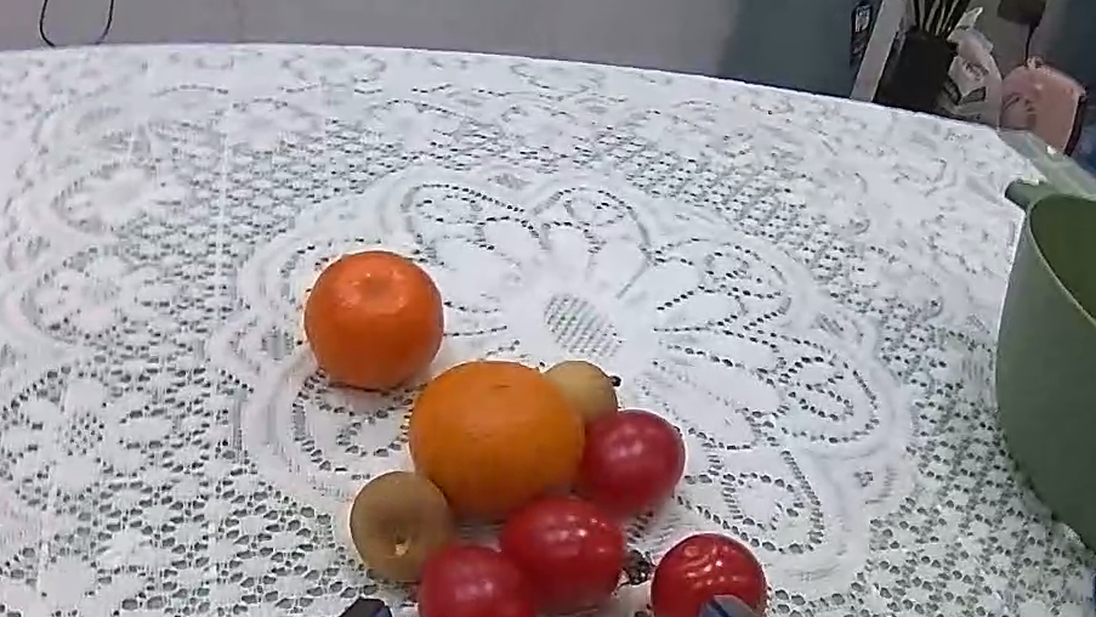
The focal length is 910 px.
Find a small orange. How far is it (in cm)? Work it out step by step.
Position in the image: (373, 311)
Endpoints: (304, 320), (443, 320)
Span in pixels = 443 − 304 = 139 px
Physical span ≈ 4.3 cm
Distance from the camera = focal length × physical span / span in pixels = 910 × 4.3 / 139 = 28.2 cm
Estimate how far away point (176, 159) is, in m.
0.383
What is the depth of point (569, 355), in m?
0.321
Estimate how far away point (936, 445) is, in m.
0.326
